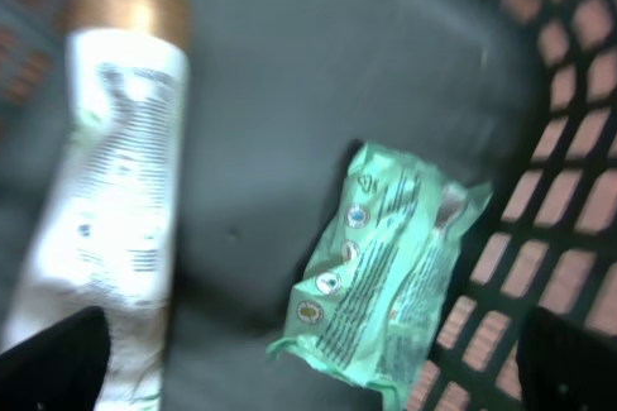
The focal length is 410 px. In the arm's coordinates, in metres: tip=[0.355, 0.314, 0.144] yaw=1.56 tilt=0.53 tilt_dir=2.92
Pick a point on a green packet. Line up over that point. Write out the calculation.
Green packet: at (366, 299)
Spot straight below the gripper: (278, 261)
Offset right in the picture ≈ 0.037 m
Offset up in the picture ≈ -0.013 m
Picture right, in the arm's axes = (cos(yaw), sin(yaw)) = (cos(1.56), sin(1.56)) = (0.011, 1.000)
Picture up, in the arm's axes = (-sin(yaw), cos(yaw)) = (-1.000, 0.011)
Move = offset right * picture right + offset up * picture up = 0.037 * (0.011, 1.000) + (-0.013) * (-1.000, 0.011) = (0.013, 0.037) m
Target = tip + move = (0.355, 0.314) + (0.013, 0.037) = (0.368, 0.351) m
Distance to move = sqrt(0.013^2 + 0.037^2) = 0.039 m
Lined up before the move (within 0.02 m)? 0.039 >= 0.02, so no
